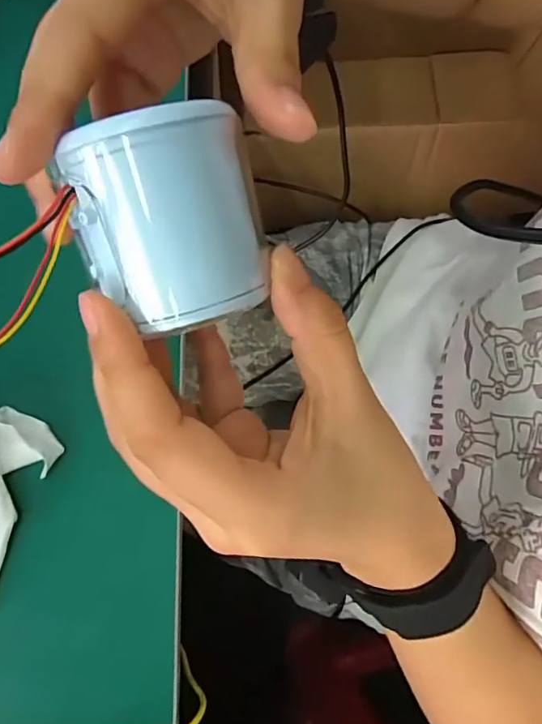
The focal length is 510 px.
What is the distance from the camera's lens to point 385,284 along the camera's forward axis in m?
0.43

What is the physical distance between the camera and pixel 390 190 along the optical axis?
476 mm

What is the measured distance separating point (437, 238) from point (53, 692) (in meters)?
0.41

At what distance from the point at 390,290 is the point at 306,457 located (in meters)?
0.29

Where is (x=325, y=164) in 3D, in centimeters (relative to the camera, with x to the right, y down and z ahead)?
(4.7, -17.8, 45.1)

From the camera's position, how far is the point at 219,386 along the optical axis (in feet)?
0.66

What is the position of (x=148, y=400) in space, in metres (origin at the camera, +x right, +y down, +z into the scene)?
(-0.033, 0.010, 0.138)

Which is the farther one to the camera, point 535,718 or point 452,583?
point 535,718

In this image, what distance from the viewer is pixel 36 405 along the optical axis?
0.29m

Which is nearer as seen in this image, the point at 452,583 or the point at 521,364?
the point at 452,583

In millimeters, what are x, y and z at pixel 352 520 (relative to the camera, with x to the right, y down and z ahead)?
(25, 49, 164)

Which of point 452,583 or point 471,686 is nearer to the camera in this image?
point 452,583

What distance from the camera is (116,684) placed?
0.919 ft

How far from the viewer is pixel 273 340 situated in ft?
1.39

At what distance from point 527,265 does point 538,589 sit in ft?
0.51

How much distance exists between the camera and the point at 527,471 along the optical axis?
269mm

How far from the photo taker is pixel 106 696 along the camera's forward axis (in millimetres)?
278

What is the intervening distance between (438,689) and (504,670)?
0.109ft

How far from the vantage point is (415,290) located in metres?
0.41

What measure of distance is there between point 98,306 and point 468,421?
0.26 metres
